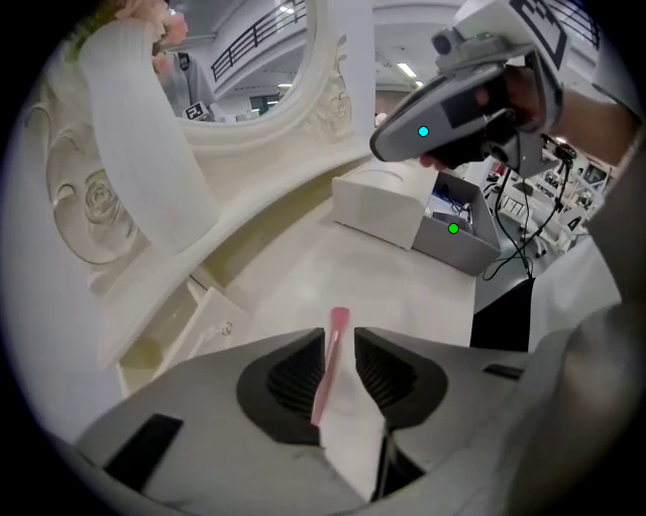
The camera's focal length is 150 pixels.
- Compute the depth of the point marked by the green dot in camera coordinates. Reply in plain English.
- The camera is 161 millimeters from the point marked by the green dot.
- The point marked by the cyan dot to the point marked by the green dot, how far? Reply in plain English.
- That's roughly 136 millimeters.
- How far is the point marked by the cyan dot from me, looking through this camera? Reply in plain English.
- Roughly 73 millimeters.
